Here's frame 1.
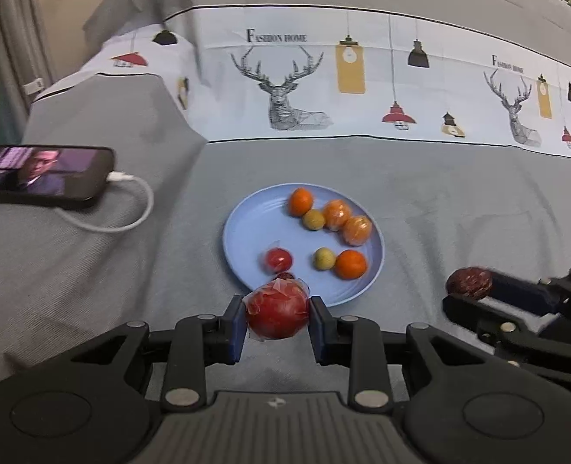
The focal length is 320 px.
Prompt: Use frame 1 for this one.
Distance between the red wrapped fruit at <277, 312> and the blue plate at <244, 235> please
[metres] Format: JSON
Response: {"estimate_m": 0.274}

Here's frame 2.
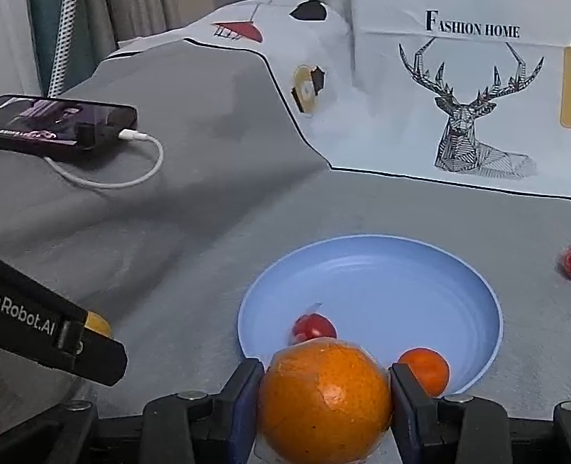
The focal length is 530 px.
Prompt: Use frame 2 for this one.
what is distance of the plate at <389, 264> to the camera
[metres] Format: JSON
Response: {"estimate_m": 0.456}

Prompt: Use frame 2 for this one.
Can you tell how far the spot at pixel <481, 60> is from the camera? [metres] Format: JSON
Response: {"estimate_m": 0.630}

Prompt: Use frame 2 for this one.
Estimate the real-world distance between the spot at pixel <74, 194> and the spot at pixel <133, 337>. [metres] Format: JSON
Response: {"estimate_m": 0.124}

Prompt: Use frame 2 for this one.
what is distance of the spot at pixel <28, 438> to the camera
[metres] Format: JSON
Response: {"estimate_m": 0.079}

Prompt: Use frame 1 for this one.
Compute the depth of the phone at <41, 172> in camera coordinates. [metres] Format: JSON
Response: {"estimate_m": 0.230}

